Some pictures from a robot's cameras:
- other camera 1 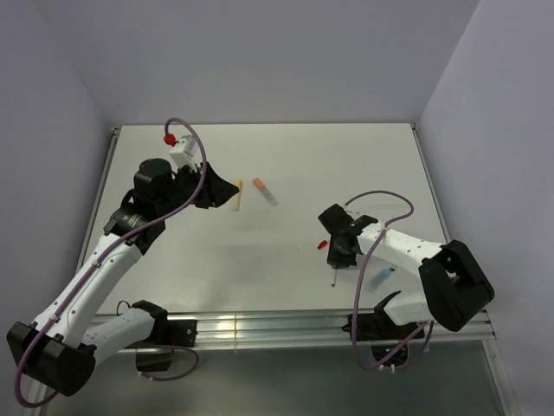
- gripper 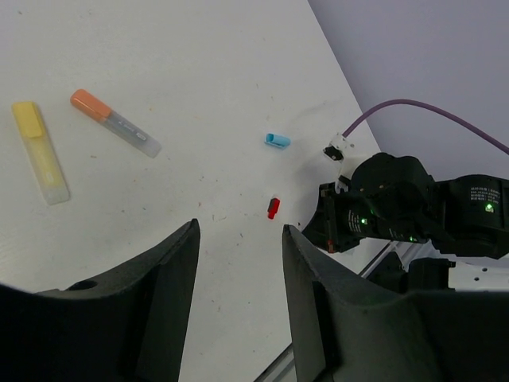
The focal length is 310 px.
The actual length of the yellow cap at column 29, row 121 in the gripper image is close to 4.2 centimetres.
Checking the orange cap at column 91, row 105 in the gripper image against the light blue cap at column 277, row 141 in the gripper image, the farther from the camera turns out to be the light blue cap.
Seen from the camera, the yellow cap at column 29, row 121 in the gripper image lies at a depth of 33.6 centimetres.
